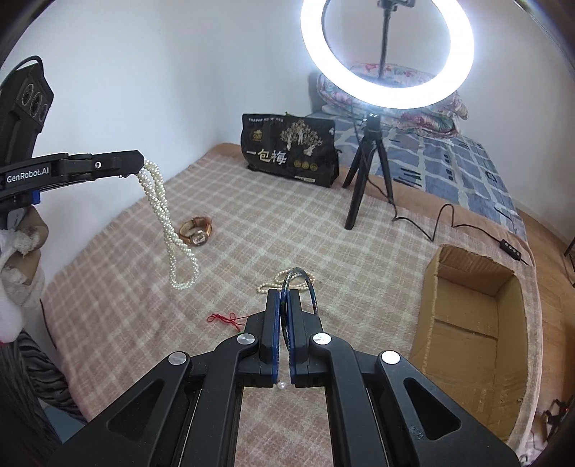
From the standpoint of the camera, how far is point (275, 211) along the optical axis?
419mm

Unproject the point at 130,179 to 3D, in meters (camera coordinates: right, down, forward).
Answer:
(-0.393, -0.152, 0.461)

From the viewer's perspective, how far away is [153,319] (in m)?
0.27

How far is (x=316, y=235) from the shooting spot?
371 mm

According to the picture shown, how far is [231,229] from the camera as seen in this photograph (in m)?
0.39

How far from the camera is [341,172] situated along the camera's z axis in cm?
51.6

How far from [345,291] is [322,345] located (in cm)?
23.0

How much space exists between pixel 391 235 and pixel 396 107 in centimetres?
21.6

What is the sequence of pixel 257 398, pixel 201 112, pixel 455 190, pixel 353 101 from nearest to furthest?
1. pixel 257 398
2. pixel 455 190
3. pixel 201 112
4. pixel 353 101

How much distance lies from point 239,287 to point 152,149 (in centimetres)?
45.3

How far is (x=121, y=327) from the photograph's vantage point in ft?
0.84

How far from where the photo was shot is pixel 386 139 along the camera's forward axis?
74.9 centimetres

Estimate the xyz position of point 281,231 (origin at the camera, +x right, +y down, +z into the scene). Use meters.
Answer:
(-0.002, -0.013, 0.382)

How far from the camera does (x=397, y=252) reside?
33.1cm

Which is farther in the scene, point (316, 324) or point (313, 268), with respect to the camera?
point (313, 268)

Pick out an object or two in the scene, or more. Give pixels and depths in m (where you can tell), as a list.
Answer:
- brown-strapped wristwatch [197,229]: 0.395 m
- pink checked blanket [323,251]: 0.343 m
- thin dark bangle [304,283]
- long white pearl necklace [169,229]
- open brown cardboard box [474,323]

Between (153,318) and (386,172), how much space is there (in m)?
0.47

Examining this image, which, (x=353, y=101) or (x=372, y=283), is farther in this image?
(x=353, y=101)
